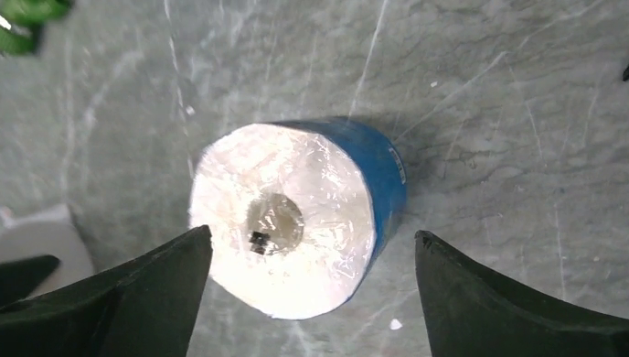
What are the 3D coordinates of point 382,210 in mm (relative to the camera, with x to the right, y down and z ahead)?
(36, 17, 207)

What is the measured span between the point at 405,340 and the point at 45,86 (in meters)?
0.421

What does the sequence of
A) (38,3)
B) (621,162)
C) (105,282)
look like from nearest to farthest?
1. (105,282)
2. (621,162)
3. (38,3)

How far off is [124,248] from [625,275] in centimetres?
42.2

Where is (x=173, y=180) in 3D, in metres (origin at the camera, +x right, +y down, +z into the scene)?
(-0.129, 0.002, 0.366)

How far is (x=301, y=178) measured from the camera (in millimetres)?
200

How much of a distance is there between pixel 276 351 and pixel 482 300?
31.2cm

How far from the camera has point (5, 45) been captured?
375 mm

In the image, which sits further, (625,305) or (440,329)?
(625,305)

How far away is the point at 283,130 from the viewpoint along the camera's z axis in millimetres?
201

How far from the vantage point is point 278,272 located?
21.2 centimetres

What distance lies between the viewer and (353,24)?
0.279 metres

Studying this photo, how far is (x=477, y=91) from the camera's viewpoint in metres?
0.256

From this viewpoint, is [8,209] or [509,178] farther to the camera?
[8,209]

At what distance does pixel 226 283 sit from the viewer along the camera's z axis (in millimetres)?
228

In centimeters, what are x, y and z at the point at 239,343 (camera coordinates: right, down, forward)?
(-7.0, 15.5, 36.9)

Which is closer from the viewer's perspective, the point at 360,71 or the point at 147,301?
the point at 147,301

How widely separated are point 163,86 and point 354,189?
0.237 meters

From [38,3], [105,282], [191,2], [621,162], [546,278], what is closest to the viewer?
[105,282]

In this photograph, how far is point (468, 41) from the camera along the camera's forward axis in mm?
253

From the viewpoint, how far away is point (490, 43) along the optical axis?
24.8cm

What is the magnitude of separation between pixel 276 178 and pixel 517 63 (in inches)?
6.59

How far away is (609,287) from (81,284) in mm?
290
